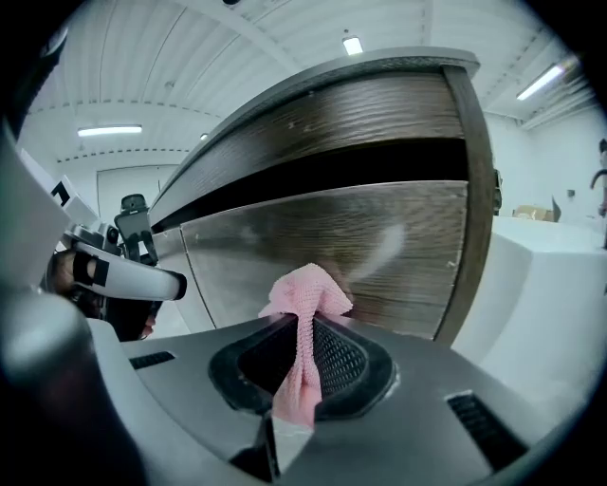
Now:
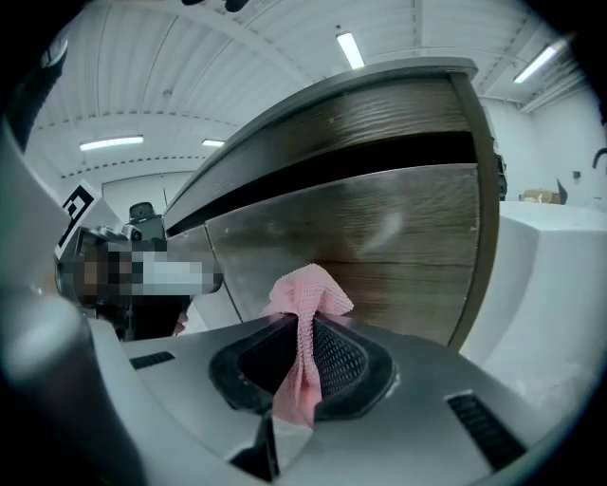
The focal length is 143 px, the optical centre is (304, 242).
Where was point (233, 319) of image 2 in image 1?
[210, 325]
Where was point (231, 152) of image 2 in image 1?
[205, 152]
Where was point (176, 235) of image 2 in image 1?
[159, 233]
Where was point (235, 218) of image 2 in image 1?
[207, 224]
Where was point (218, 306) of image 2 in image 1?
[197, 309]
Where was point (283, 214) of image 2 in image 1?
[250, 225]
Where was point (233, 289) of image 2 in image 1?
[209, 296]
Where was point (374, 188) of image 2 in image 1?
[351, 204]
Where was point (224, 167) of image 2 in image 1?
[198, 168]
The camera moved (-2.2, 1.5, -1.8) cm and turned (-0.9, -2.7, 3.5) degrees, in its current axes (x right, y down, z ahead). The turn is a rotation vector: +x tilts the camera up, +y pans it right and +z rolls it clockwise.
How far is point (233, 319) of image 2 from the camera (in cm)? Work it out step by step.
Match in image 1: (210, 325)
Lens distortion: too large to triangulate
Depth by eye: about 31.6 cm
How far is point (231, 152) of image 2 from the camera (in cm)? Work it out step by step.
Match in image 1: (205, 152)
Lens distortion: too large to triangulate
Depth by eye: about 15.1 cm
